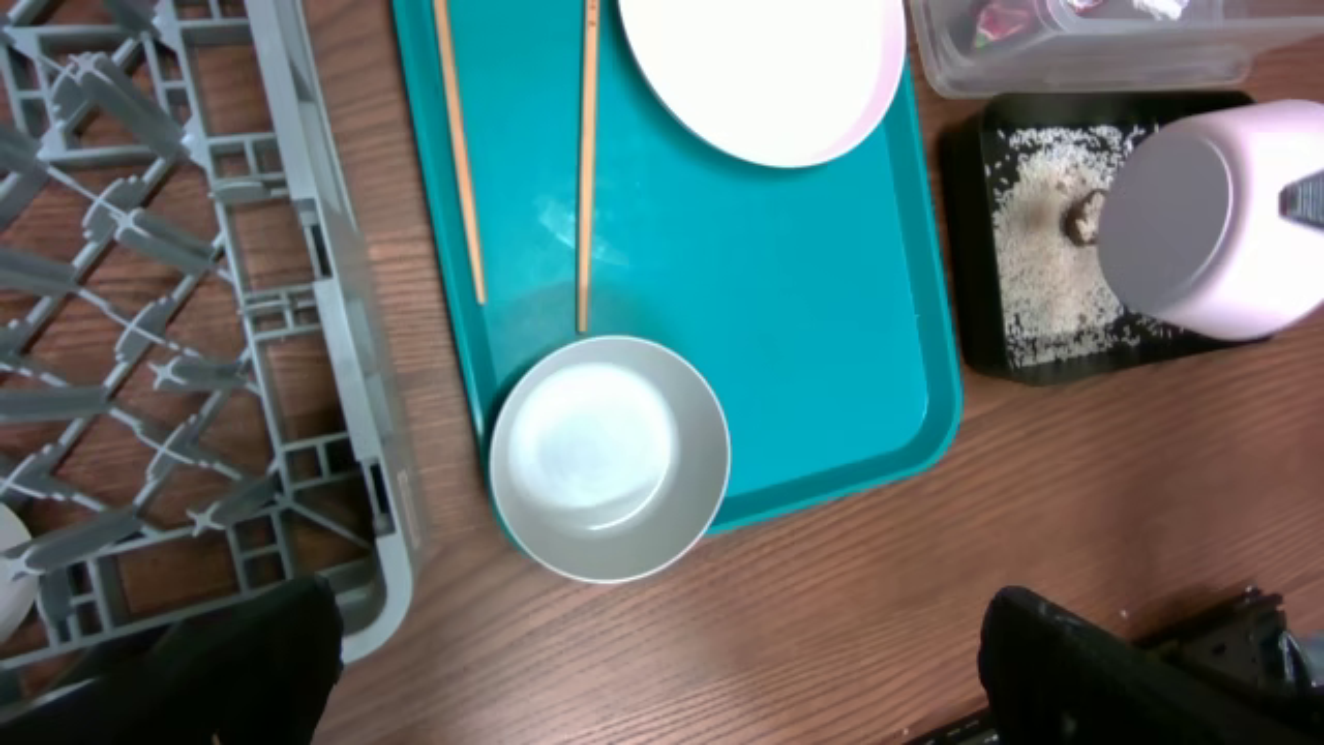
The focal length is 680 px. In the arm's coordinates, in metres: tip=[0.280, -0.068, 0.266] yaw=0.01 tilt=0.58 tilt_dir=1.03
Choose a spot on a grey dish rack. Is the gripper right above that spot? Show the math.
Grey dish rack: pixel (108, 69)
Spot straight below the gripper: (497, 457)
Gap right in the image ~ -0.141 m
Gap up in the image ~ 0.143 m
Image right, in the arm's axes = (cos(yaw), sin(yaw)) = (cos(0.01), sin(0.01)) = (1.000, 0.010)
Image up, in the arm's axes = (-sin(yaw), cos(yaw)) = (-0.010, 1.000)
Move = gap right * image right + gap up * image up = -0.141 * (1.000, 0.010) + 0.143 * (-0.010, 1.000) = (-0.142, 0.142) m
New position = tip + move = (0.280, -0.068) + (-0.142, 0.142) = (0.138, 0.074) m
Length of the move = sqrt((-0.142)**2 + 0.142**2) = 0.201 m
Lined up (within 0.02 m)? 0.201 >= 0.02, so no
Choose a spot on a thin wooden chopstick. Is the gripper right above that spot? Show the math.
Thin wooden chopstick: pixel (452, 123)
Spot straight below the gripper: (497, 457)
Gap right in the image ~ -0.023 m
Gap up in the image ~ 0.169 m
Image right, in the arm's axes = (cos(yaw), sin(yaw)) = (cos(0.01), sin(0.01)) = (1.000, 0.010)
Image up, in the arm's axes = (-sin(yaw), cos(yaw)) = (-0.010, 1.000)
Move = gap right * image right + gap up * image up = -0.023 * (1.000, 0.010) + 0.169 * (-0.010, 1.000) = (-0.025, 0.169) m
New position = tip + move = (0.280, -0.068) + (-0.025, 0.169) = (0.255, 0.101) m
Length of the move = sqrt((-0.025)**2 + 0.169**2) = 0.171 m
Lined up (within 0.02 m)? 0.171 >= 0.02, so no
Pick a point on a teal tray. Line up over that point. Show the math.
Teal tray: pixel (770, 267)
Spot straight below the gripper: (497, 457)
Gap right in the image ~ 0.162 m
Gap up in the image ~ 0.108 m
Image right, in the arm's axes = (cos(yaw), sin(yaw)) = (cos(0.01), sin(0.01)) = (1.000, 0.010)
Image up, in the arm's axes = (-sin(yaw), cos(yaw)) = (-0.010, 1.000)
Move = gap right * image right + gap up * image up = 0.162 * (1.000, 0.010) + 0.108 * (-0.010, 1.000) = (0.161, 0.110) m
New position = tip + move = (0.280, -0.068) + (0.161, 0.110) = (0.441, 0.042) m
Length of the move = sqrt(0.161**2 + 0.110**2) = 0.195 m
Already lined up (within 0.02 m)? 0.195 >= 0.02, so no
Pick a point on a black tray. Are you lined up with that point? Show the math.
Black tray: pixel (973, 147)
Spot straight below the gripper: (497, 457)
Gap right in the image ~ 0.290 m
Gap up in the image ~ 0.190 m
Image right, in the arm's axes = (cos(yaw), sin(yaw)) = (cos(0.01), sin(0.01)) = (1.000, 0.010)
Image up, in the arm's axes = (-sin(yaw), cos(yaw)) = (-0.010, 1.000)
Move = gap right * image right + gap up * image up = 0.290 * (1.000, 0.010) + 0.190 * (-0.010, 1.000) = (0.288, 0.193) m
New position = tip + move = (0.280, -0.068) + (0.288, 0.193) = (0.568, 0.125) m
Length of the move = sqrt(0.288**2 + 0.193**2) = 0.347 m
Lined up (within 0.02 m)? 0.347 >= 0.02, so no
